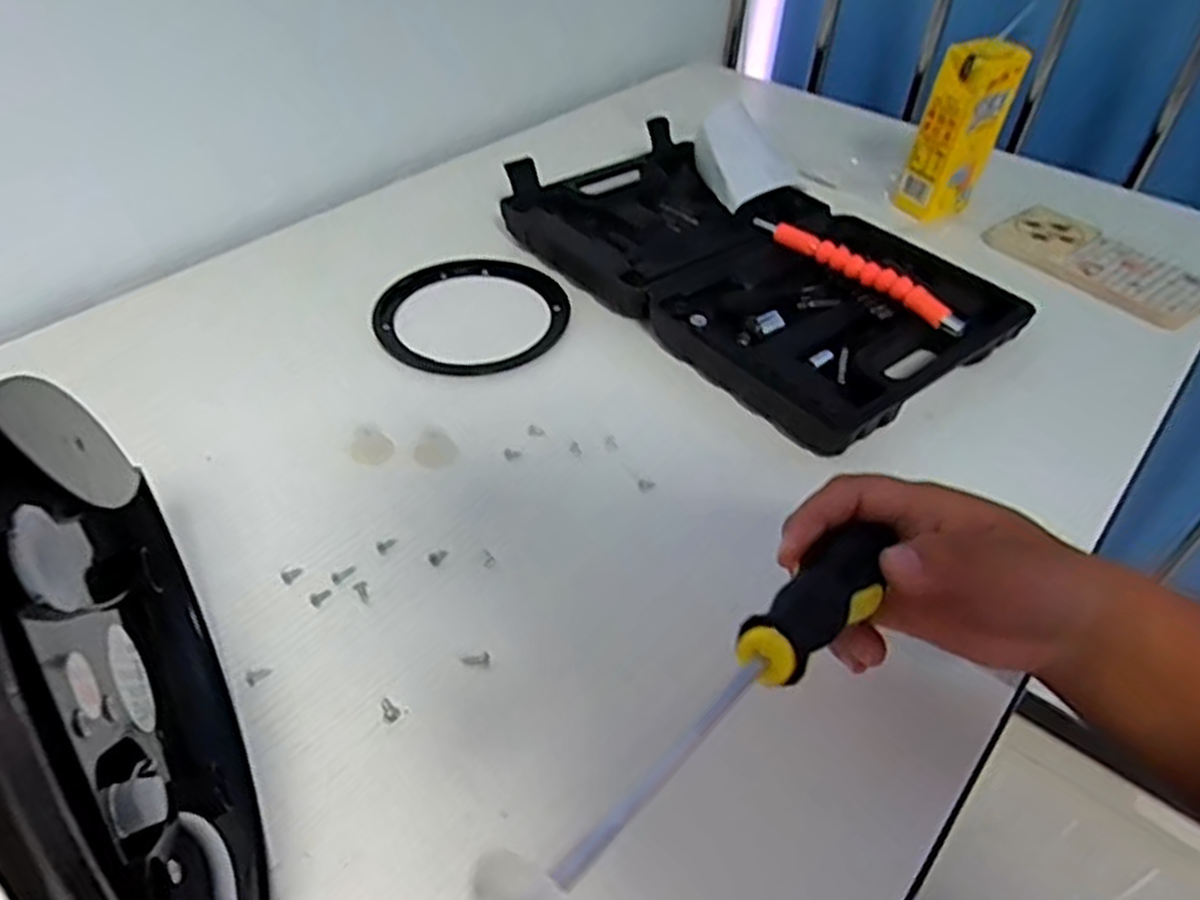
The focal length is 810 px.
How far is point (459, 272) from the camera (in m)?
0.559
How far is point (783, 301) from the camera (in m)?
0.564
